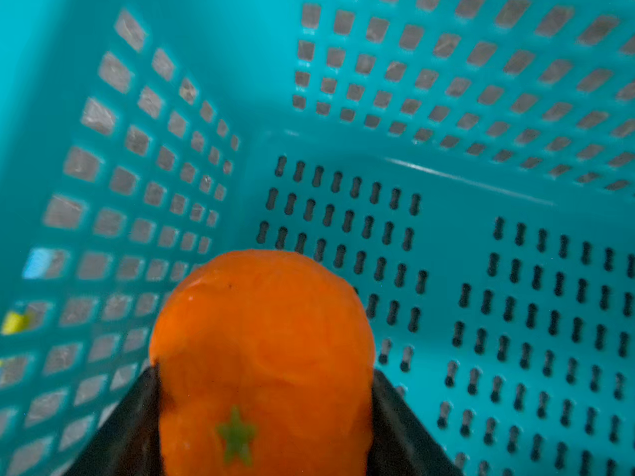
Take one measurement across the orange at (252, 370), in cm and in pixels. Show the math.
True span ≈ 4.9 cm
Opposite edges: (159, 370), (372, 370)
Span in the image = 372 - 159 = 213 px
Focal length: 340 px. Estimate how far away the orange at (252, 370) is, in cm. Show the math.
Depth = focal length · true span / span in the image = 340 · 4.9 / 213 = 7.8 cm
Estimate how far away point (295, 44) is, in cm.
10.9
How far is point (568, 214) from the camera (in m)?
0.147
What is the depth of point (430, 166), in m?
0.152
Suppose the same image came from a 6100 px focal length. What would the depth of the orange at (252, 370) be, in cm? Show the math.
Depth = focal length · true span / span in the image = 6100 · 4.9 / 213 = 140.3 cm
